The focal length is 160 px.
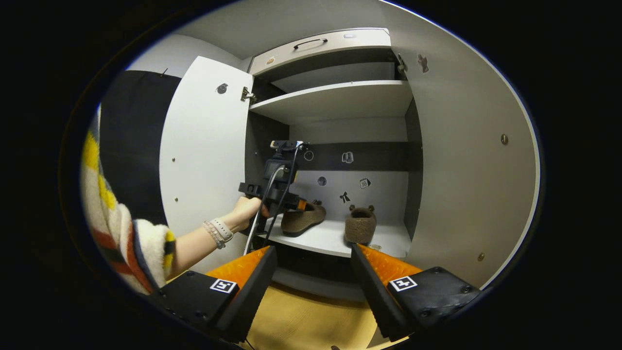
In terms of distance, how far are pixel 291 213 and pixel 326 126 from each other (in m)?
0.423

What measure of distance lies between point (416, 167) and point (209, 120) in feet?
1.920

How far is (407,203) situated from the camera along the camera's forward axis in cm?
46.1

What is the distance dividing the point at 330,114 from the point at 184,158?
506 mm

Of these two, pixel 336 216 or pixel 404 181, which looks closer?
pixel 404 181

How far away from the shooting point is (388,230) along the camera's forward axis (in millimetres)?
433

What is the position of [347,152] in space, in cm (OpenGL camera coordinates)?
(13.8, 11.7, -58.7)

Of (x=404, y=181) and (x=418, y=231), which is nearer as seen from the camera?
(x=418, y=231)

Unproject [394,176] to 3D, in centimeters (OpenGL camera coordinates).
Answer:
(30.9, 1.0, -51.7)

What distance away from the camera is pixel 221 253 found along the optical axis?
33.7 cm

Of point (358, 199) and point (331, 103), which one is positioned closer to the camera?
point (331, 103)

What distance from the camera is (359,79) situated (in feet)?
1.563

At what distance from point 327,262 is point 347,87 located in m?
0.661

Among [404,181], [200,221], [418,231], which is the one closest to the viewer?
[418,231]

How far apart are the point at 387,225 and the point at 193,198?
1.943 feet

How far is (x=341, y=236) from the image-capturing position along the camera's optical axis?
42.1cm

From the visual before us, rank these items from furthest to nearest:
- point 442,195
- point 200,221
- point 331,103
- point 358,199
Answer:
point 358,199, point 331,103, point 200,221, point 442,195

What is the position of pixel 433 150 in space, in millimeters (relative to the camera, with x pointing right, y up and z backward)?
(201, 54, -193)

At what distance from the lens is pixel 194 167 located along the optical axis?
287mm

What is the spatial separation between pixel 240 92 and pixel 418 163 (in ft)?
1.930

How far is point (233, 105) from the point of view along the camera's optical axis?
37.5 centimetres

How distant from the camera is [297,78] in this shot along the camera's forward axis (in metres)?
0.489

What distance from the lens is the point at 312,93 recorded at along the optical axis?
1.162 ft
